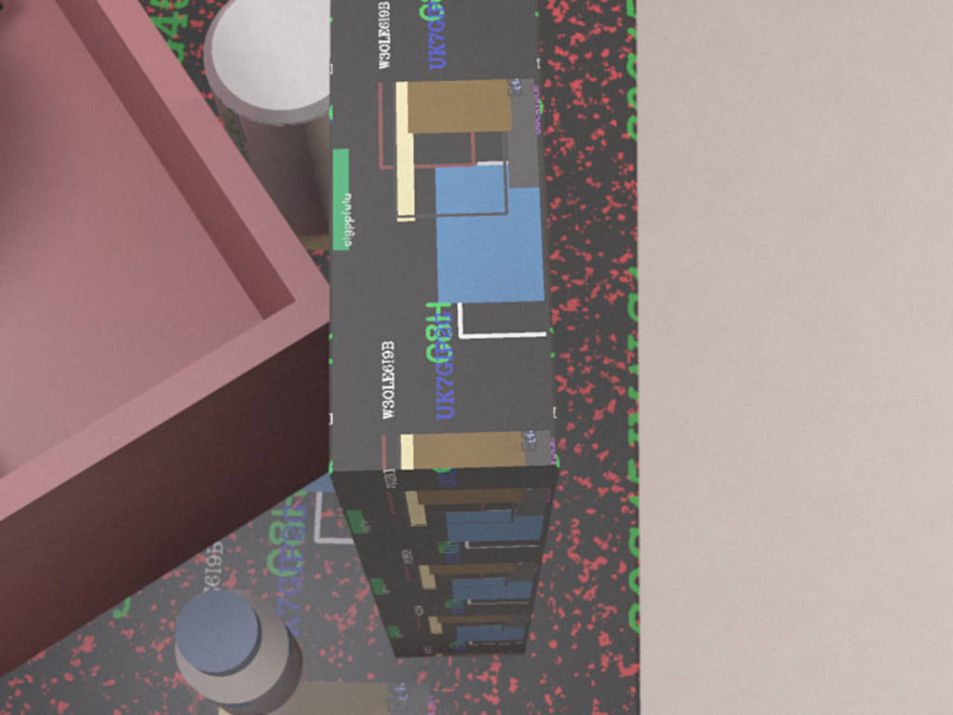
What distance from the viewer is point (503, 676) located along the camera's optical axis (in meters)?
0.679

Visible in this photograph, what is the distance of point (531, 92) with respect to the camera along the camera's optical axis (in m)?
0.415

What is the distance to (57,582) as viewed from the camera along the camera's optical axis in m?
0.616

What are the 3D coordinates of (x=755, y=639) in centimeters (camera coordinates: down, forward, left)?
(25.4, 143.1, -25.2)

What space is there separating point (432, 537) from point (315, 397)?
0.168 metres

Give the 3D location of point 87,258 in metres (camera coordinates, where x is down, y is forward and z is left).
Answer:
(-0.046, 0.738, 0.181)

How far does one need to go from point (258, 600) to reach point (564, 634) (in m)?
0.146

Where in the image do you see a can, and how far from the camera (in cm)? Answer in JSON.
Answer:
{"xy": [277, 100], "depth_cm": 63.1}

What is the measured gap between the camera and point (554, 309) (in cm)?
73.2

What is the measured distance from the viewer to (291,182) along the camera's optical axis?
2.245ft

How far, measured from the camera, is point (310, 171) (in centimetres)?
67.5

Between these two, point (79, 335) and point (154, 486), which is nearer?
point (154, 486)

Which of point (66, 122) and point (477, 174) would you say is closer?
point (477, 174)

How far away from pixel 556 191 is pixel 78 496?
296 mm

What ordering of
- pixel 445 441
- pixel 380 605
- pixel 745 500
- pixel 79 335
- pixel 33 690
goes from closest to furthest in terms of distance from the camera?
pixel 445 441
pixel 380 605
pixel 33 690
pixel 79 335
pixel 745 500

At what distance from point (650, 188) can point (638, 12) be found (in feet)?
0.653

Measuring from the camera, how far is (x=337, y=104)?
0.414 meters

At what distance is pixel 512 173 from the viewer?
407 mm
